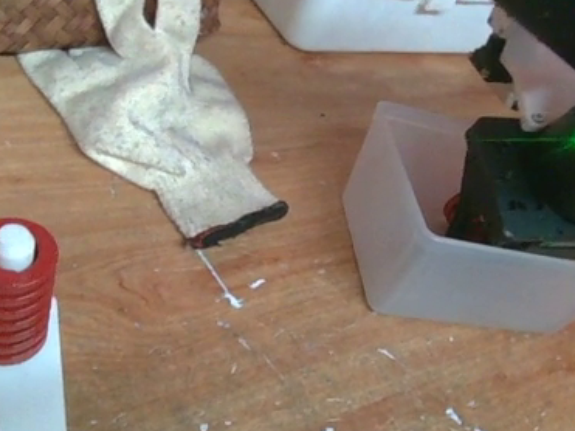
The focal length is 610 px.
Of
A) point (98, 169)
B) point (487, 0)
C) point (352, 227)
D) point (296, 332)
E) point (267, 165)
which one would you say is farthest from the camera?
point (487, 0)

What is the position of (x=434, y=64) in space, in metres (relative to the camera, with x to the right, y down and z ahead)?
(0.143, -0.147, 0.587)

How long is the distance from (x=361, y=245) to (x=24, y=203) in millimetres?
182

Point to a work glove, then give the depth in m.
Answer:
(155,98), 0.349 m

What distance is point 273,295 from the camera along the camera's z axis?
317 millimetres

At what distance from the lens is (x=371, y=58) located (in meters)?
0.55

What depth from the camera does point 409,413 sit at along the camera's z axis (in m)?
0.30

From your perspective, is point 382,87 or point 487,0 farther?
point 487,0

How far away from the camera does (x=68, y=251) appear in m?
0.29

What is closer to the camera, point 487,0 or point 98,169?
point 98,169

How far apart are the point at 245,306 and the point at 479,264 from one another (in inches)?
4.61

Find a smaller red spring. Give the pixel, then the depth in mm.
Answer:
(11, 290), 197 mm

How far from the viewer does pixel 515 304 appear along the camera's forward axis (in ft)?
1.08

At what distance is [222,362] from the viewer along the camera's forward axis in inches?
11.00

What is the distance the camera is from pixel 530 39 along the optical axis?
12.16 inches

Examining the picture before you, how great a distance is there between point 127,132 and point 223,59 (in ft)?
0.51

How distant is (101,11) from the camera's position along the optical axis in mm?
367

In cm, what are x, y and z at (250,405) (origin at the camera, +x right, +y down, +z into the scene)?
(-1.7, 8.4, 26.9)

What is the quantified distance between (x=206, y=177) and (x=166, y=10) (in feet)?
0.34
